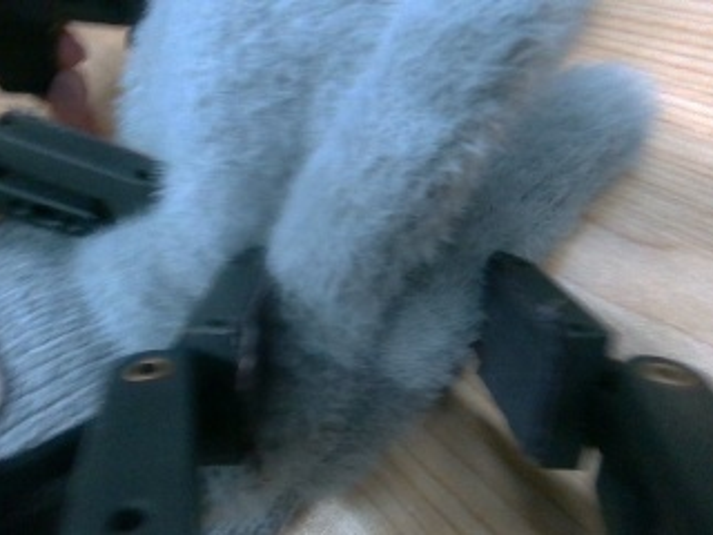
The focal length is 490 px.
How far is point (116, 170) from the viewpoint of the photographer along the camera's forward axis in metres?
0.11

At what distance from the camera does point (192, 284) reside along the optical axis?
11.4cm

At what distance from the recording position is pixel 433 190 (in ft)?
0.26

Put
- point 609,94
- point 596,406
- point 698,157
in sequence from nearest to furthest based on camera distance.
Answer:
1. point 596,406
2. point 609,94
3. point 698,157

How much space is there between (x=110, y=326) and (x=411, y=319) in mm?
73

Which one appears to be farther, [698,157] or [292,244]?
[698,157]

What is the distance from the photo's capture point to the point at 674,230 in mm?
110

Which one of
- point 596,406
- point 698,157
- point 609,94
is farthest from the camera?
point 698,157

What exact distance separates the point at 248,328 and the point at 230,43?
68mm

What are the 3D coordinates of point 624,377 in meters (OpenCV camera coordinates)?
(0.036, 0.015, 0.067)

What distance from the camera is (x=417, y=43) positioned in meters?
0.08

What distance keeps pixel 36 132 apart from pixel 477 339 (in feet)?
0.35

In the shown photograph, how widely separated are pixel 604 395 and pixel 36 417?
10.0cm

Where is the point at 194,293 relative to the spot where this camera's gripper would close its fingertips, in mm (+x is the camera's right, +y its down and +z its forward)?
(-40, 0, 1)

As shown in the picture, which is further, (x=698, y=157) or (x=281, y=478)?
(x=698, y=157)

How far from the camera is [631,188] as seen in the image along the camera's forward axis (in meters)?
0.12

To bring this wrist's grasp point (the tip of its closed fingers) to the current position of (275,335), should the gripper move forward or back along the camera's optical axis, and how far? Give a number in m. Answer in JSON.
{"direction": "back", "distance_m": 0.026}

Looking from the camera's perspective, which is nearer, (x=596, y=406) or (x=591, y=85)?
(x=596, y=406)

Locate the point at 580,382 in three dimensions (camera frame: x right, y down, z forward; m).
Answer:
(0.031, 0.016, 0.070)

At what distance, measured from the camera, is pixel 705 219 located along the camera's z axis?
0.358 feet

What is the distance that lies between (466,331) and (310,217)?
0.115ft

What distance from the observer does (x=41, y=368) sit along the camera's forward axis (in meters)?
0.10

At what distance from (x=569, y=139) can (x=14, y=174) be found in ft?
0.40

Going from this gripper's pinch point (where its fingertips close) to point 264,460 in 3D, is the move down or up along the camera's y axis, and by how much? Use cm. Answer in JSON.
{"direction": "down", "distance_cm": 2.8}

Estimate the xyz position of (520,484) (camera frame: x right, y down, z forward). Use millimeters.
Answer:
(32, 43, 98)

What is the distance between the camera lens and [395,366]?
0.287 feet

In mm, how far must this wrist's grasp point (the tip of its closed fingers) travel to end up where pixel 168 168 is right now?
56
